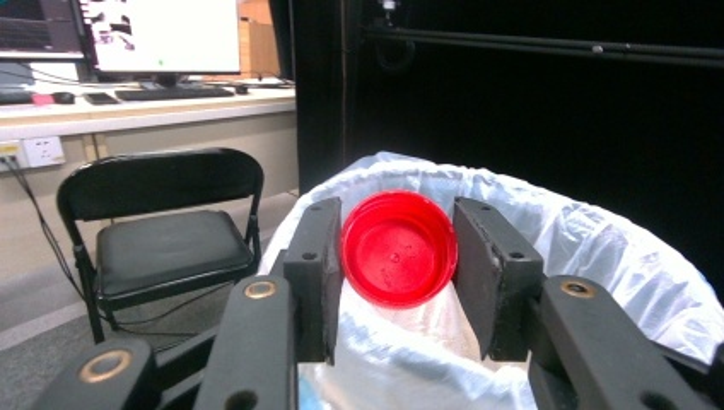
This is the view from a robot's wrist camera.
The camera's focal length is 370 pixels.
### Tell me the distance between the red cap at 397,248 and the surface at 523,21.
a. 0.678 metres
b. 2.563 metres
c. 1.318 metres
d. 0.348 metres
c

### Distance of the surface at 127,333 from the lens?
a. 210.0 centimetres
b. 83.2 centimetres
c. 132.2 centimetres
c

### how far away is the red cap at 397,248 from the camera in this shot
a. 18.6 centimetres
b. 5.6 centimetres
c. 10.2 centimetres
c

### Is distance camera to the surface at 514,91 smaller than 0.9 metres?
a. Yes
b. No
b

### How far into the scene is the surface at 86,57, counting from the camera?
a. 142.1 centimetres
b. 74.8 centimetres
a

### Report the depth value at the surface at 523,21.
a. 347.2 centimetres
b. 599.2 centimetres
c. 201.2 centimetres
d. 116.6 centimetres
d

